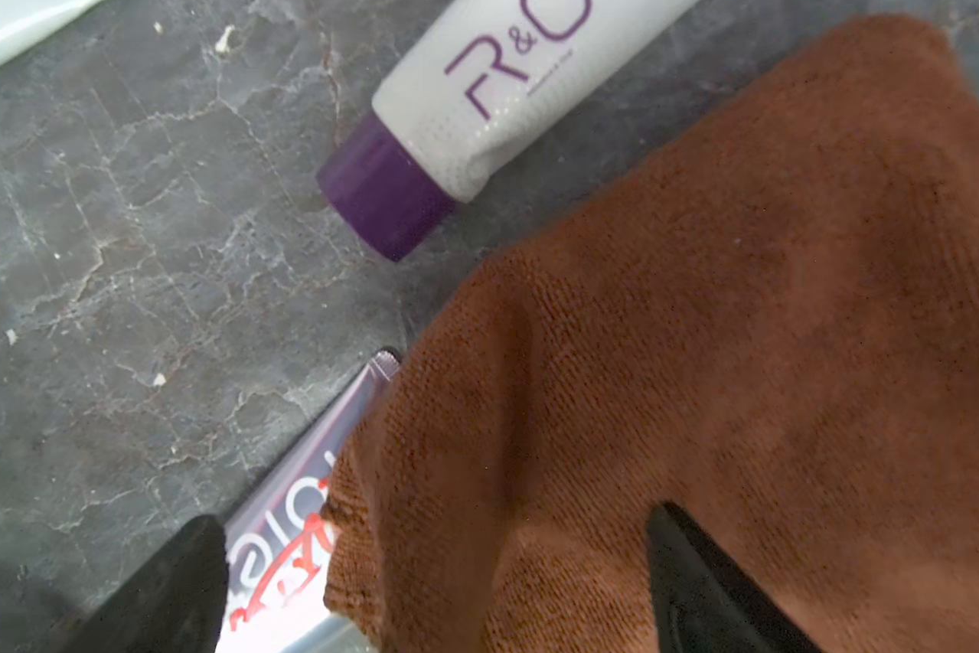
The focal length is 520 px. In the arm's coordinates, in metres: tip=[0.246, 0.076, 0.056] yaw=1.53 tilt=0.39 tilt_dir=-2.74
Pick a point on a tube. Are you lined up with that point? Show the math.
Tube: at (297, 563)
Going straight down, the gripper lands at: (466, 444)
Gap right in the picture ≈ -0.052 m
Gap up in the picture ≈ -0.040 m
Picture right, in the arm's axes = (cos(yaw), sin(yaw)) = (cos(1.53), sin(1.53)) = (0.041, 0.999)
Picture up, in the arm's axes = (-sin(yaw), cos(yaw)) = (-0.999, 0.041)
Move = gap right * picture right + gap up * picture up = -0.052 * (0.041, 0.999) + (-0.040) * (-0.999, 0.041) = (0.038, -0.054) m
Goal = tip + move = (0.246, 0.076) + (0.038, -0.054) = (0.284, 0.022) m
Length of the move = sqrt(0.038^2 + (-0.054)^2) = 0.066 m
Lined up (within 0.02 m)? 0.066 >= 0.02, so no
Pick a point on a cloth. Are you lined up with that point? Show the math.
Cloth: at (783, 379)
Going straight down, the gripper lands at: (466, 444)
Gap right in the picture ≈ 0.070 m
Gap up in the picture ≈ 0.027 m
Picture right, in the arm's axes = (cos(yaw), sin(yaw)) = (cos(1.53), sin(1.53)) = (0.041, 0.999)
Picture up, in the arm's axes = (-sin(yaw), cos(yaw)) = (-0.999, 0.041)
Move = gap right * picture right + gap up * picture up = 0.070 * (0.041, 0.999) + 0.027 * (-0.999, 0.041) = (-0.024, 0.071) m
Goal = tip + move = (0.246, 0.076) + (-0.024, 0.071) = (0.222, 0.147) m
Length of the move = sqrt((-0.024)^2 + 0.071^2) = 0.075 m
Lined up (within 0.02 m)? 0.075 >= 0.02, so no
